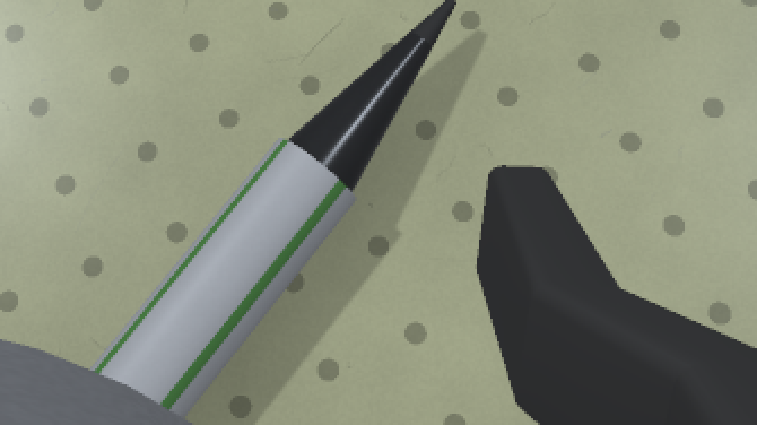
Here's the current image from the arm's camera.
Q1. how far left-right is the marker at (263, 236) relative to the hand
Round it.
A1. right 2 cm

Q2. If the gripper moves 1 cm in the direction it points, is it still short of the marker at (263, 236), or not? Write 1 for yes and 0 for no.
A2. 1

